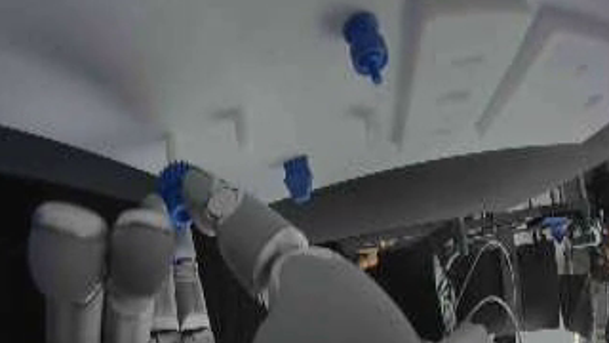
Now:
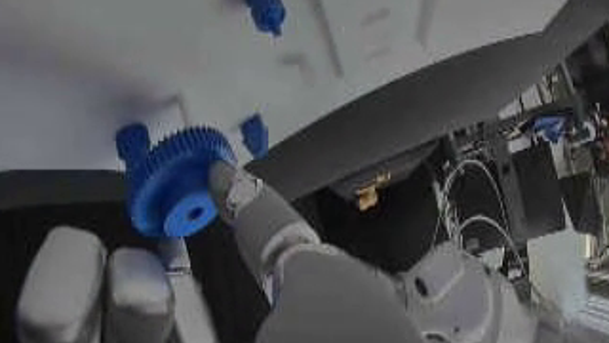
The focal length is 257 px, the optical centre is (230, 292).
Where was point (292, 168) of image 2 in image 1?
[317, 216]
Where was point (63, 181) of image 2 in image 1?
[86, 166]
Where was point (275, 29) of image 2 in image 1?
[374, 74]
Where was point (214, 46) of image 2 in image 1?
[295, 71]
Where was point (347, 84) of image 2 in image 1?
[400, 151]
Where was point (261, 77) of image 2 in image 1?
[327, 120]
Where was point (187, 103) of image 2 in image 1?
[245, 124]
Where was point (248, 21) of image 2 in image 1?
[344, 57]
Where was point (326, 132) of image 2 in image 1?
[361, 190]
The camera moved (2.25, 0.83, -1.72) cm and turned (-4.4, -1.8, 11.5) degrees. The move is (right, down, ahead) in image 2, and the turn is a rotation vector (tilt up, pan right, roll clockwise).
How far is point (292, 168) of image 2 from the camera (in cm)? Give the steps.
Match in image 1: (317, 216)
Lens distortion: too large to triangulate
Estimated depth ≈ 37.7 cm
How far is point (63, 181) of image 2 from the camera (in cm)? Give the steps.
Match in image 1: (86, 166)
Lens distortion: too large to triangulate
Estimated depth ≈ 16.7 cm
